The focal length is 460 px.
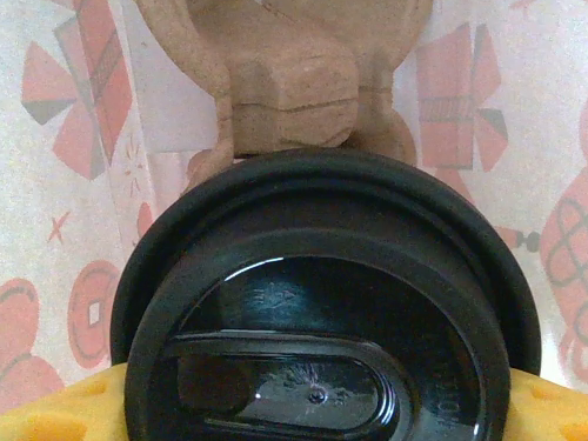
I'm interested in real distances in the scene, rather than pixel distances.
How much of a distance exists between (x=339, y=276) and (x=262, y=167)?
2.4cm

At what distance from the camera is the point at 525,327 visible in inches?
3.47

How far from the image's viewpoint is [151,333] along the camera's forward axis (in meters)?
0.076

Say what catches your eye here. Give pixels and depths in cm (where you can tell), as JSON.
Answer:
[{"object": "brown cardboard carrier", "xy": [284, 60]}, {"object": "takeout coffee", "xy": [320, 331], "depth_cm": 7.7}]

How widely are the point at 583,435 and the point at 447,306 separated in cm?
2.8

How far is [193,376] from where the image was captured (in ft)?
0.268

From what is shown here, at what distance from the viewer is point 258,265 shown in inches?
2.93

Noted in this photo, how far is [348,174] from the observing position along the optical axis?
0.083 m

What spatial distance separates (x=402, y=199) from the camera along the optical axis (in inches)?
3.29

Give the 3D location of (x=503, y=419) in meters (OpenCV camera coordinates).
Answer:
(0.037, 0.035, 0.078)

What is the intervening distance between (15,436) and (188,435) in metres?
0.026

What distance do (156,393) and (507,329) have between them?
2.66 inches

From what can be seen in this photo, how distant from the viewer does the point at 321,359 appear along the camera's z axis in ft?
0.256

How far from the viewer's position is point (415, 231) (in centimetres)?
8.0

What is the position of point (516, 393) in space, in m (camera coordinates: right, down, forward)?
(0.039, 0.030, 0.077)
